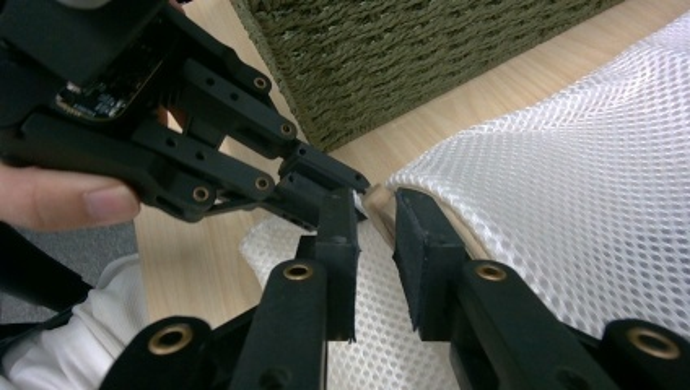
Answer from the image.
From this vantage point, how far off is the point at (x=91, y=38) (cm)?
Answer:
roughly 8.8 centimetres
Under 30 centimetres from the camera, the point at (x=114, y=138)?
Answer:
yes
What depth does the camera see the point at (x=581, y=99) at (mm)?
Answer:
roughly 184 millimetres
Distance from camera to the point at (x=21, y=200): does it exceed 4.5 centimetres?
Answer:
yes
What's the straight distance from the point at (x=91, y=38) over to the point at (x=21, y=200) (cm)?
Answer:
roughly 5.9 centimetres
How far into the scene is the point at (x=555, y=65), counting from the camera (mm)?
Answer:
roughly 247 millimetres
